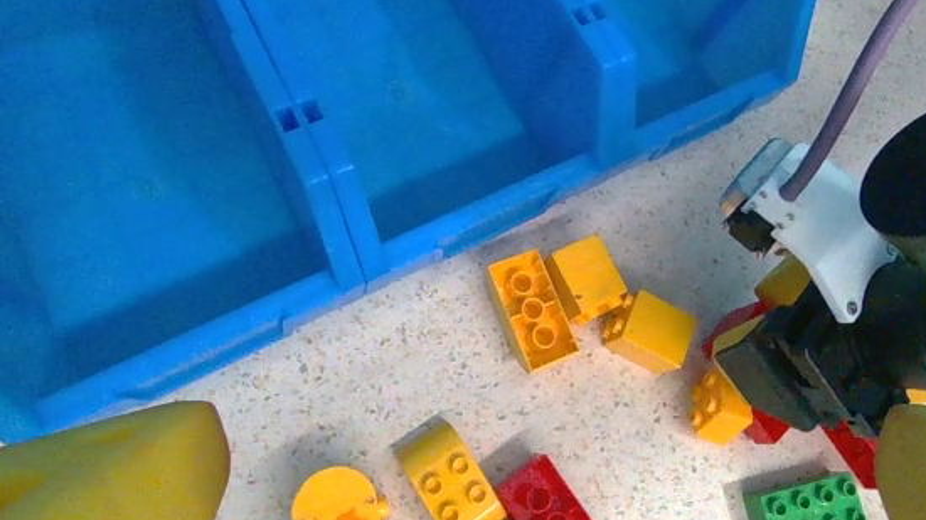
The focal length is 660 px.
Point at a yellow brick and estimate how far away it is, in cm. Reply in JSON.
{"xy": [649, 330], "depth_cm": 36.9}
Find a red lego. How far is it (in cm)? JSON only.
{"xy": [536, 495], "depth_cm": 33.8}
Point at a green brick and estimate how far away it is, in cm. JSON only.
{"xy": [802, 515], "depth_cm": 36.5}
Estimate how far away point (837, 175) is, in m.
0.28
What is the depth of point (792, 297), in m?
0.36
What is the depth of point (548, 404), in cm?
37.2
